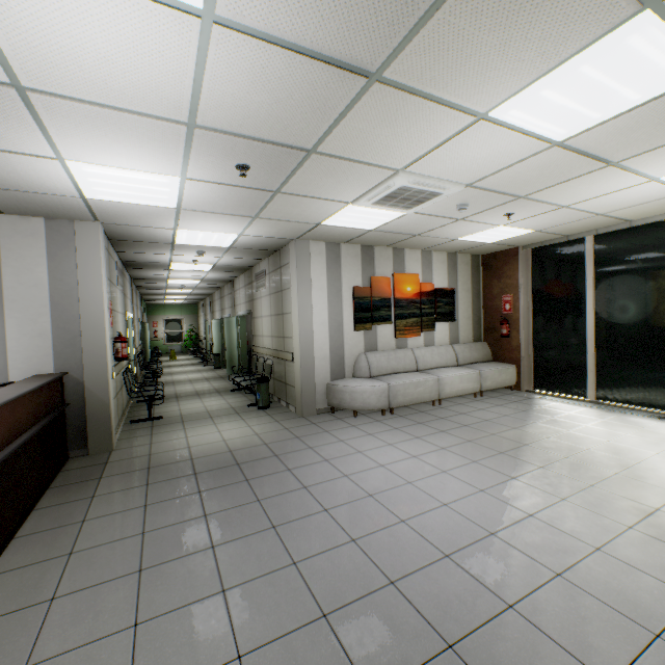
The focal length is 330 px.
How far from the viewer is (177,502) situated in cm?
334

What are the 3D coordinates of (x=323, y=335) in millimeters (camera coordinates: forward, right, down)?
(6406, -170, 50)

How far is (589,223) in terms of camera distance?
19.1 ft

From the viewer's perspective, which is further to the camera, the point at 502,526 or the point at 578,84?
the point at 502,526

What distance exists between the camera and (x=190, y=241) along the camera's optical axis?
19.6ft

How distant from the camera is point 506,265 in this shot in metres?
7.82

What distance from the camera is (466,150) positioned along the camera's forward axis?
308cm

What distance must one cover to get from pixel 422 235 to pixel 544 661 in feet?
18.7

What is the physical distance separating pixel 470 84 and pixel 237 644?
3677 millimetres

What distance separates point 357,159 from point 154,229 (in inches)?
141

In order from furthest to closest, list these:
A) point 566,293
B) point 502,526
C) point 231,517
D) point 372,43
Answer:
1. point 566,293
2. point 231,517
3. point 502,526
4. point 372,43

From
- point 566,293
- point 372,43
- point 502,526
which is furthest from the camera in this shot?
point 566,293

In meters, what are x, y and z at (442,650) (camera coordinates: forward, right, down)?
(1.75, 0.58, 1.68)

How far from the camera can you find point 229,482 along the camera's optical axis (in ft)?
12.2

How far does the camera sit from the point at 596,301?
6391mm

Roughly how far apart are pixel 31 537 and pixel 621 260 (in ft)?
29.5

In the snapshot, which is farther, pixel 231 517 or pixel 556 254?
pixel 556 254

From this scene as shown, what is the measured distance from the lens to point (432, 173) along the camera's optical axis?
3535 millimetres

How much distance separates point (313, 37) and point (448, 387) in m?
6.11

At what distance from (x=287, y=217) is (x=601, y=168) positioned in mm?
3776

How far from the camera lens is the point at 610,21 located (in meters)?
1.77

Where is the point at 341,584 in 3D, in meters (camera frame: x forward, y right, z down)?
(2.22, 0.06, 1.68)

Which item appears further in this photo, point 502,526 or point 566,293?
point 566,293
